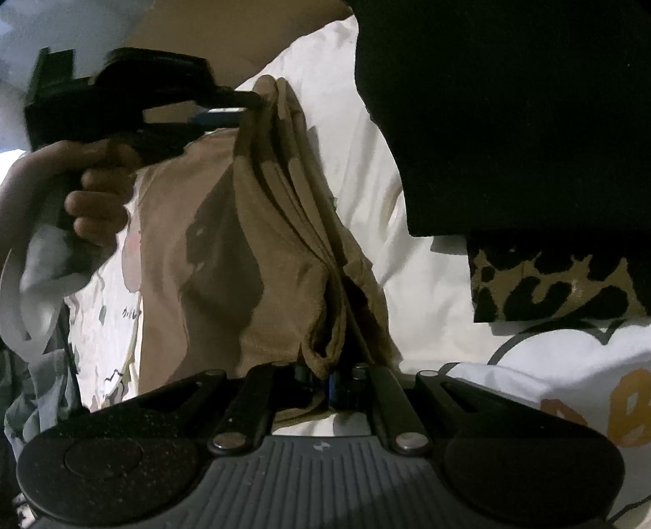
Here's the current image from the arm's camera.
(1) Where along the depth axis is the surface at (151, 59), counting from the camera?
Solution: 8.5cm
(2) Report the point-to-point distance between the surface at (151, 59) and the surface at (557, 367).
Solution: 19.1cm
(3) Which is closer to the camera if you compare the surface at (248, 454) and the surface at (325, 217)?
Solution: the surface at (248, 454)
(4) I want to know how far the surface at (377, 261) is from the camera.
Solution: 15.6cm
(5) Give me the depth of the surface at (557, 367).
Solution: 8.8cm
